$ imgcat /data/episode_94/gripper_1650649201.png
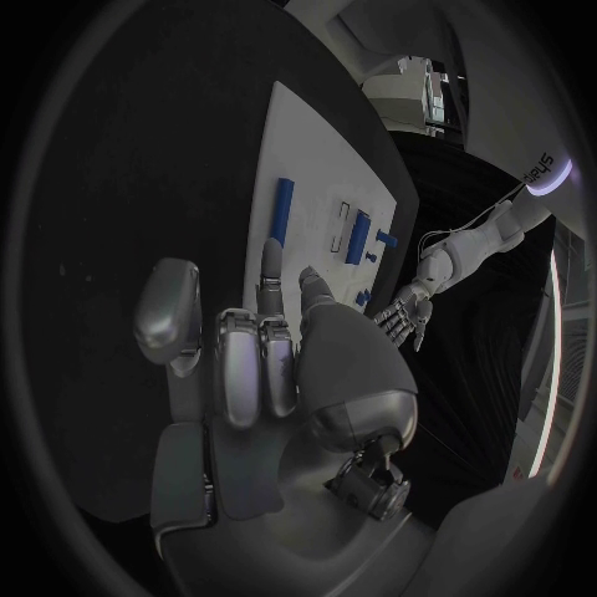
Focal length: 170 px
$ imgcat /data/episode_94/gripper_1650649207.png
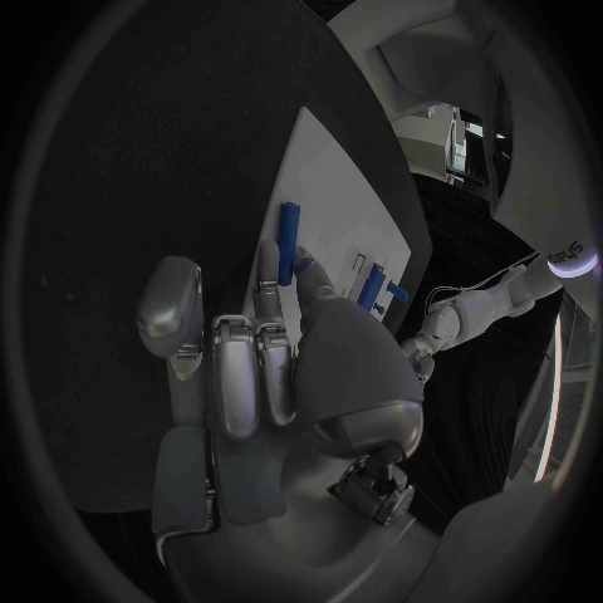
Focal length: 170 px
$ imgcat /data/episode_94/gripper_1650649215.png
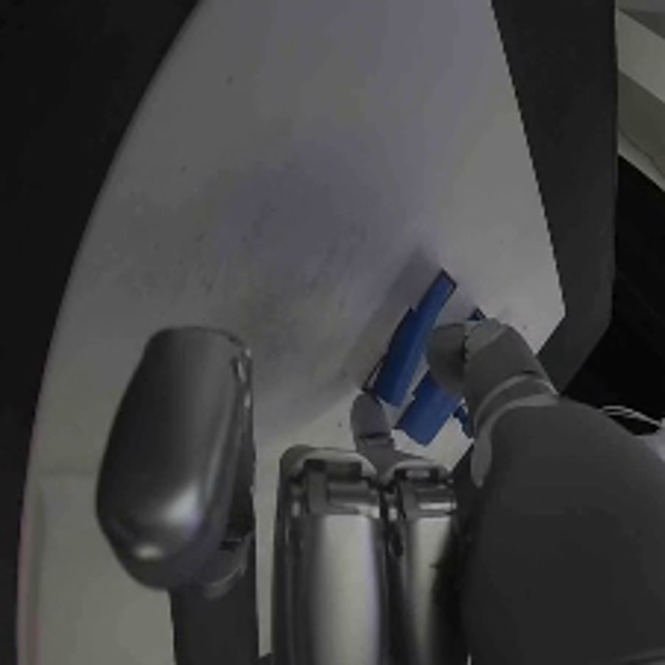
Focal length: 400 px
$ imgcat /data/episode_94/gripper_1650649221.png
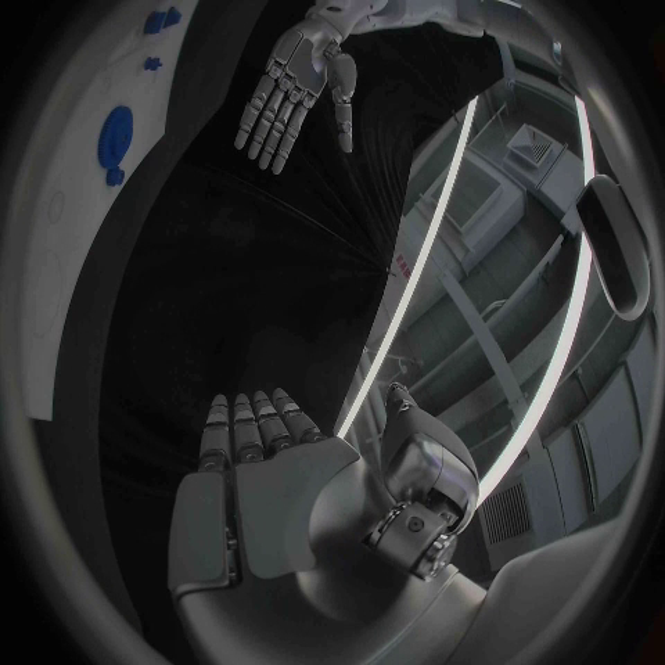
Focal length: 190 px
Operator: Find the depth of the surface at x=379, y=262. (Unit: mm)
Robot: About 1208 millimeters
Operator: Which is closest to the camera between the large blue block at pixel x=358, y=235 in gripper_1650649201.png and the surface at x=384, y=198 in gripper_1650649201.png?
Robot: The large blue block at pixel x=358, y=235 in gripper_1650649201.png
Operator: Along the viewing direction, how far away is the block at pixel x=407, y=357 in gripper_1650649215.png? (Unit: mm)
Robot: About 162 millimeters
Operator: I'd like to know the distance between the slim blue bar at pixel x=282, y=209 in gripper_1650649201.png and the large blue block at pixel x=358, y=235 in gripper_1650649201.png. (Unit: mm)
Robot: About 132 millimeters
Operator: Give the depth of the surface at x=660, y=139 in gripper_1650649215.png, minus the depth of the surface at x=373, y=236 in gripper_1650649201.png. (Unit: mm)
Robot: 743 millimeters
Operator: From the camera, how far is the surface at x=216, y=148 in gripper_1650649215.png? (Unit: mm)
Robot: About 94 millimeters
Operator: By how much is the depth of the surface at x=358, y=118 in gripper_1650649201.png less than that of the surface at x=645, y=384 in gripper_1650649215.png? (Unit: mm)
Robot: 822 millimeters
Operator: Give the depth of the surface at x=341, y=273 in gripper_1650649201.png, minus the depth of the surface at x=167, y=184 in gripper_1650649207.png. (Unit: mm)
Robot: 202 millimeters
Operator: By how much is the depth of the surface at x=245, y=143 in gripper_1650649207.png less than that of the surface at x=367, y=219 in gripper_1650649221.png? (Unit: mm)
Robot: 962 millimeters
